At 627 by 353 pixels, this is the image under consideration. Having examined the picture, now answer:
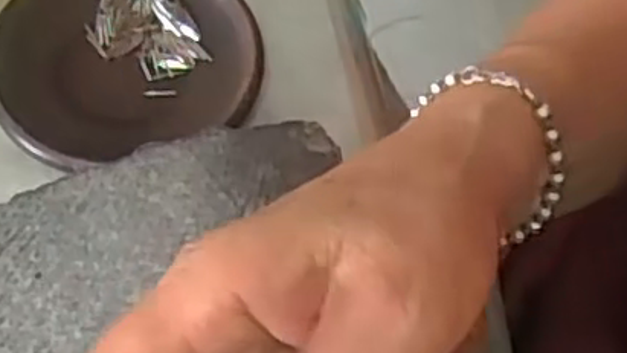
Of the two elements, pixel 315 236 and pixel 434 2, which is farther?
pixel 434 2

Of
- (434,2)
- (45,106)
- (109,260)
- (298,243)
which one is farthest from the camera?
(434,2)

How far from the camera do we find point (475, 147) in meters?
0.252

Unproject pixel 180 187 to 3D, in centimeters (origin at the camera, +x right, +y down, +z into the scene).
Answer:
(-4.4, 0.4, 31.1)

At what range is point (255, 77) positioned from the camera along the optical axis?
0.387m

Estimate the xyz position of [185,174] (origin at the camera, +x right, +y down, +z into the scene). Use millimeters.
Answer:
(-43, 0, 313)

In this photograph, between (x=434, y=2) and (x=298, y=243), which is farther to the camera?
(x=434, y=2)

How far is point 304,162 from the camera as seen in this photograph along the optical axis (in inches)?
12.68

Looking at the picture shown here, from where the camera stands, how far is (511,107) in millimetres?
270

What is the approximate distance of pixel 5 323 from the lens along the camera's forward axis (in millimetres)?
278

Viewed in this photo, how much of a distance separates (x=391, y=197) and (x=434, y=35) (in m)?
0.873

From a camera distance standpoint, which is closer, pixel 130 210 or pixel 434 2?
pixel 130 210

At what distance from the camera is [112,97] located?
0.389 meters

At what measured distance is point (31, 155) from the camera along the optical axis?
1.188 ft

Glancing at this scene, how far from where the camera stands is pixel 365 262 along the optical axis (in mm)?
220

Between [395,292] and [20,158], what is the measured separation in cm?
20.2

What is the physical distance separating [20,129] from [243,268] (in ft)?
0.593

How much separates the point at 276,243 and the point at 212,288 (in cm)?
1.8

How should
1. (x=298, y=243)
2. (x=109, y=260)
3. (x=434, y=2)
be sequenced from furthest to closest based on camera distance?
(x=434, y=2) > (x=109, y=260) > (x=298, y=243)

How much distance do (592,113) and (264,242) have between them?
13.4 centimetres

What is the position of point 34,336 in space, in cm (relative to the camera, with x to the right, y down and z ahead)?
(-8.4, 4.9, 27.7)

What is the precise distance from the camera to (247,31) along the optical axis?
0.397m

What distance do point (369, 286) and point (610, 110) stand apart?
0.132 m
